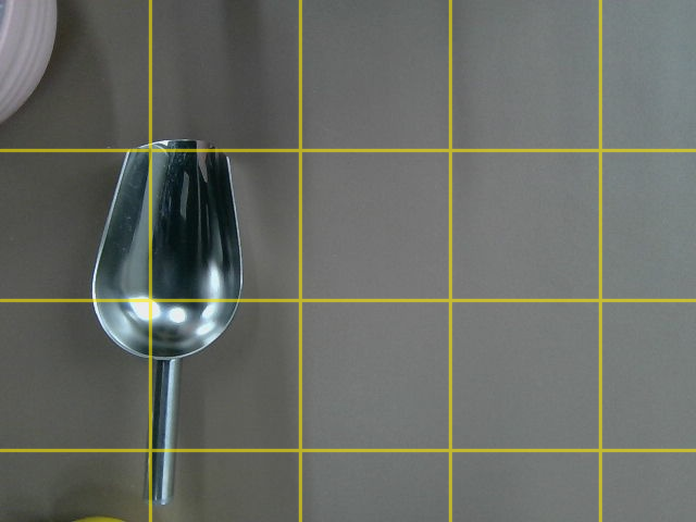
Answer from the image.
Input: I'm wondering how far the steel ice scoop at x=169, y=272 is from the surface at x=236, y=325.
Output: 6.3 cm
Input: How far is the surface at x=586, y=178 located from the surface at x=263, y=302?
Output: Looks like 24.1 cm.
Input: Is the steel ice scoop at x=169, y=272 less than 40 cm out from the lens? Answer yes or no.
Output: Yes
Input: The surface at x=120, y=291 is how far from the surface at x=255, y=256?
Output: Close to 9.1 cm.
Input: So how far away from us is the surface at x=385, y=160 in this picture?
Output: I'd estimate 34.8 cm.
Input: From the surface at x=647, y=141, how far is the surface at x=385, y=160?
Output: Close to 17.7 cm.
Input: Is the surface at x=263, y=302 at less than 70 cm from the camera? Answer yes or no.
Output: Yes
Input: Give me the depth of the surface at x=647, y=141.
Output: Close to 34.0 cm.
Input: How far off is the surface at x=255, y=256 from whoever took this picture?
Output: The camera is 35.9 cm from the surface at x=255, y=256.
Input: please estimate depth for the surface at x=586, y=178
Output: Estimated at 34.4 cm.
